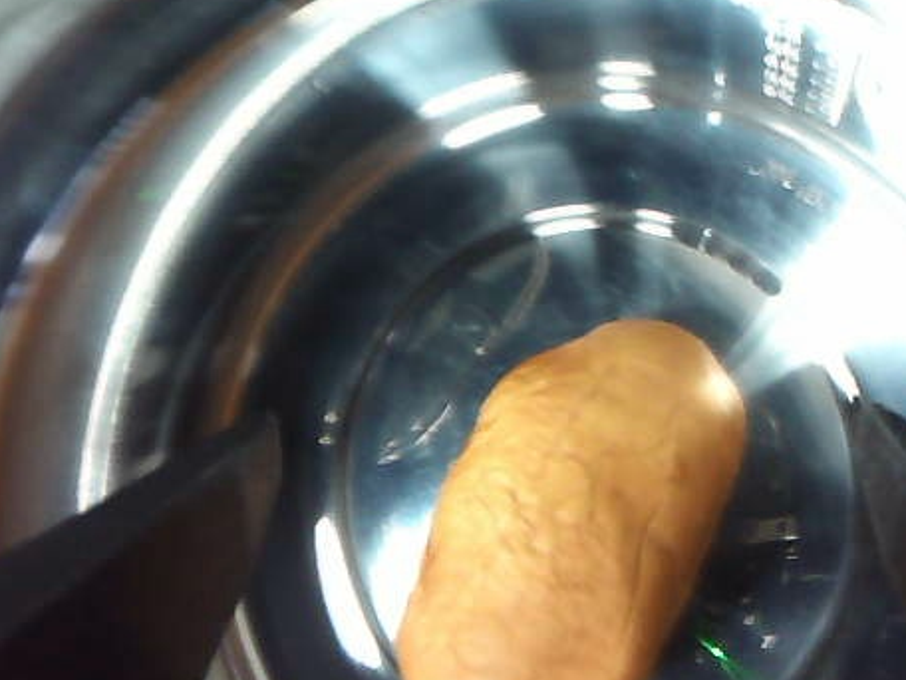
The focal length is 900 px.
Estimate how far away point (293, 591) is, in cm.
22.5
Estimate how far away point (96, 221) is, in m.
0.186
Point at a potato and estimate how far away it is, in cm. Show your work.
Location: (589, 484)
Edge pixels: (448, 478), (699, 569)
Size in the image = √((699 - 448)² + (569 - 478)²) = 267 px
Physical size ≈ 4.9 cm
Distance from the camera = focal length · physical size / size in the image = 900 · 4.9 / 267 = 16.5 cm
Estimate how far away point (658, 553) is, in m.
0.157
